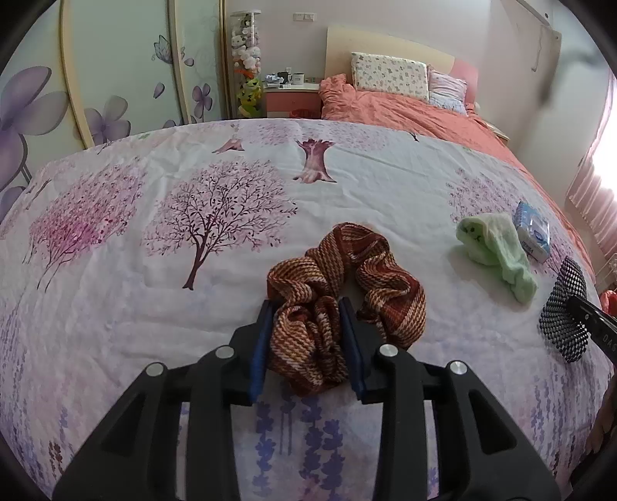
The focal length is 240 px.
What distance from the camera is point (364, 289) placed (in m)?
0.122

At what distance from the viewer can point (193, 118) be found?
49.08 inches

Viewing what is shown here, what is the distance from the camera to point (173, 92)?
97.3cm

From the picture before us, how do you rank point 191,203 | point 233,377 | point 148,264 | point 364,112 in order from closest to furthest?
point 233,377 < point 148,264 < point 191,203 < point 364,112

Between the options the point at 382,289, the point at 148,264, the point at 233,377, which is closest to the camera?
the point at 233,377

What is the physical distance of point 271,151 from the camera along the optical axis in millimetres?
244

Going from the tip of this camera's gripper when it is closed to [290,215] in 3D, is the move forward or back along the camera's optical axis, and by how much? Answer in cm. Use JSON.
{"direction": "forward", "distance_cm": 4.9}

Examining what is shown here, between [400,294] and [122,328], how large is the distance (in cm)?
16.4

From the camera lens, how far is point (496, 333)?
0.120 metres

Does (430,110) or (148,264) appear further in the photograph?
(430,110)

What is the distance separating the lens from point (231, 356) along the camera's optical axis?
7.2cm

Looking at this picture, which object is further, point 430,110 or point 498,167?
point 430,110

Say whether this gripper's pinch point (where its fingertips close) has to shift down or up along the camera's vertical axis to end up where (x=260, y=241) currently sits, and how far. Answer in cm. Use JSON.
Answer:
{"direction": "up", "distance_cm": 4.2}

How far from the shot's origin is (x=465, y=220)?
15.4 cm

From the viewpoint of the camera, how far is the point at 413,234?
0.571 feet

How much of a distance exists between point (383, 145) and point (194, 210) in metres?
0.235

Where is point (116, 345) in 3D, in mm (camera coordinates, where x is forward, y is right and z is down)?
(103, -119, 59)

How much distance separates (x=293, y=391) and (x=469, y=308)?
0.126m

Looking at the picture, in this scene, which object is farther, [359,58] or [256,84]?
[256,84]

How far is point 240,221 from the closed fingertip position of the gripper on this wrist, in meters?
0.088

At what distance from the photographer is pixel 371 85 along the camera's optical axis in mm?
1433

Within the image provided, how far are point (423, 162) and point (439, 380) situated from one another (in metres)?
0.264

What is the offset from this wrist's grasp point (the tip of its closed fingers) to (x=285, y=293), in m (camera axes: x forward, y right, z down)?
(-0.017, -0.010, -0.015)

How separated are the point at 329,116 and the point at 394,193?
1135 mm

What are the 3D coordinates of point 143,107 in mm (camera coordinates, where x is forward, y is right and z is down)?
(771, -788, -689)

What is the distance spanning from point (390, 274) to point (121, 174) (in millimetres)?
321

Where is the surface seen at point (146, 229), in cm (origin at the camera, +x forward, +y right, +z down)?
(16.4, -13.4, -1.9)
